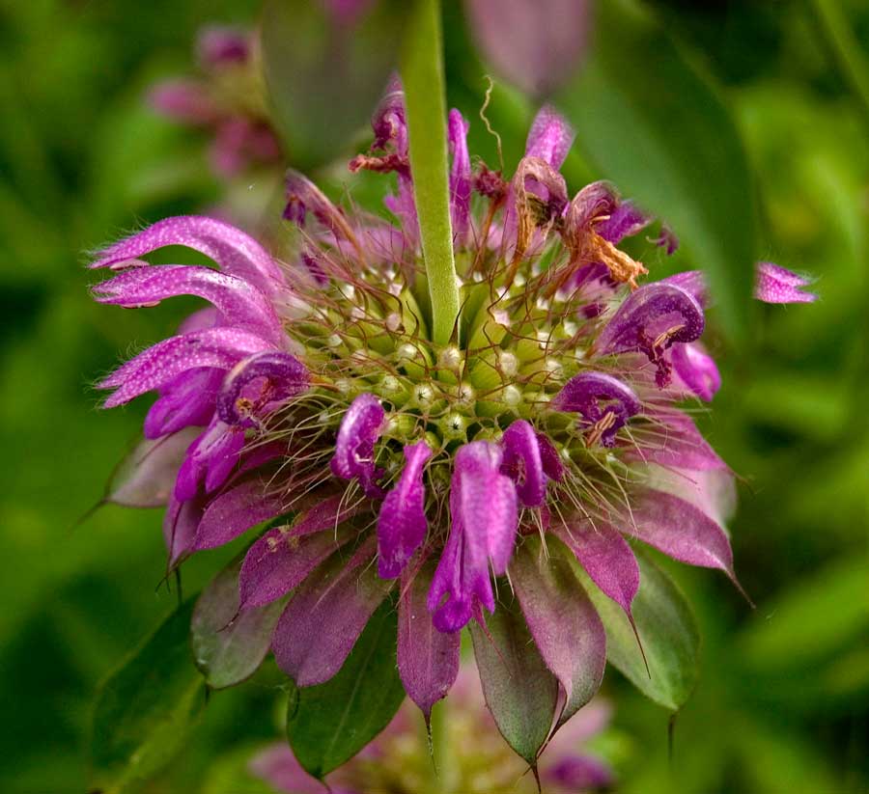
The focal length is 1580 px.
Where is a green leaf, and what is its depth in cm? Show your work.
Pixel: (349, 700)
Edges: (304, 768), (395, 612)
Size in pixels = sqrt((395 - 304)^2 + (768 - 612)^2) = 181 px
Real size: about 1.2 cm
Distance from the camera = focal length * real size / size in pixels = 1580 * 1.2 / 181 = 10.5 cm
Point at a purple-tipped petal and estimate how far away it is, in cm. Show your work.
Pixel: (207, 244)
Edges: (100, 252), (282, 271)
Size in pixels = sqrt((282 - 100)^2 + (271 - 252)^2) = 183 px
Real size: about 1.1 cm
Distance from the camera = focal length * real size / size in pixels = 1580 * 1.1 / 183 = 9.5 cm
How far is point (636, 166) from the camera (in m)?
0.069
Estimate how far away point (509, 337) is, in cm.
10.4
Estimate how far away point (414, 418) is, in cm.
10.0
